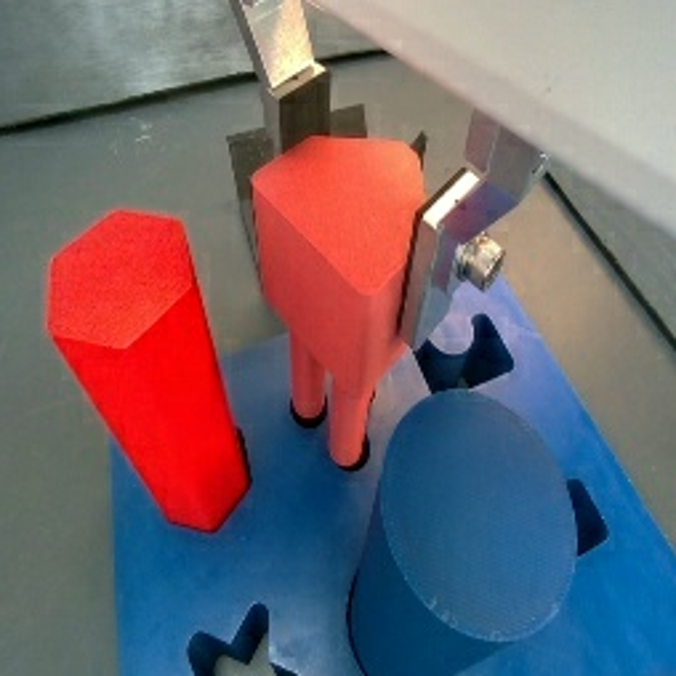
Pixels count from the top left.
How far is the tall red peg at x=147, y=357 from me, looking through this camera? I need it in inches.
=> approx. 4.2 inches
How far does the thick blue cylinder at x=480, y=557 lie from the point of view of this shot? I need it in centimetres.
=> approx. 8.2 centimetres
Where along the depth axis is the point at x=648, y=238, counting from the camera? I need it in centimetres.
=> approx. 31.9 centimetres
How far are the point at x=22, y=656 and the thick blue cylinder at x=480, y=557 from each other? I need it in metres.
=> approx. 0.230 metres
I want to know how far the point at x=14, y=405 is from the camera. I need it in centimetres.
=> approx. 25.8 centimetres
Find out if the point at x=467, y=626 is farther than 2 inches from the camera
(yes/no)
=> yes
